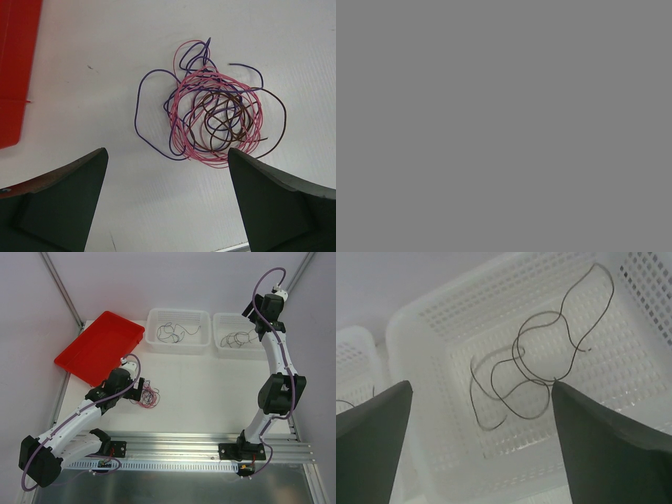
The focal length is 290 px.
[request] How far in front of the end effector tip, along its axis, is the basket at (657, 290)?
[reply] Approx. 201 mm
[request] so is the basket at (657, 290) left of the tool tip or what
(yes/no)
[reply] No
